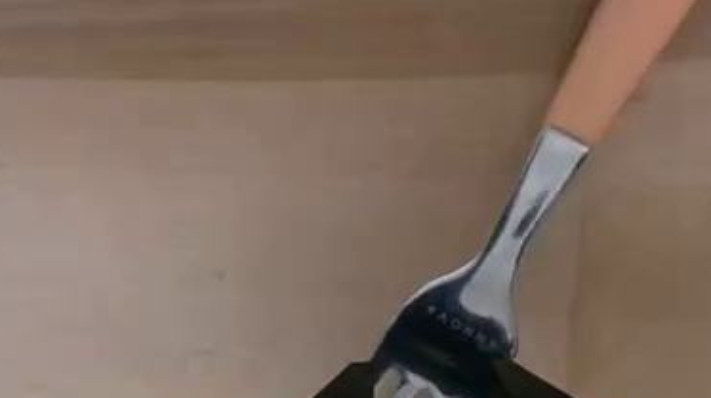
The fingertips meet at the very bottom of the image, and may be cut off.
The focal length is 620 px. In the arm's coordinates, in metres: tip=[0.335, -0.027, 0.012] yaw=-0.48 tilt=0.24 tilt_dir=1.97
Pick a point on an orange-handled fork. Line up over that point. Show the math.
Orange-handled fork: pixel (538, 179)
Going straight down, the gripper lands at: (445, 352)
Gap right in the picture ≈ 0.017 m
Gap up in the picture ≈ 0.035 m
Picture right, in the arm's axes = (cos(yaw), sin(yaw)) = (cos(-0.48), sin(-0.48)) = (0.887, -0.462)
Picture up, in the arm's axes = (-sin(yaw), cos(yaw)) = (0.462, 0.887)
Move = gap right · picture right + gap up · picture up = 0.017 · (0.887, -0.462) + 0.035 · (0.462, 0.887) = (0.031, 0.023) m
New position = tip + move = (0.335, -0.027) + (0.031, 0.023) = (0.366, -0.004) m
Length of the move = √(0.031² + 0.023²) = 0.039 m
Lined up before moving (within 0.02 m)? 0.039 ≥ 0.02, so no
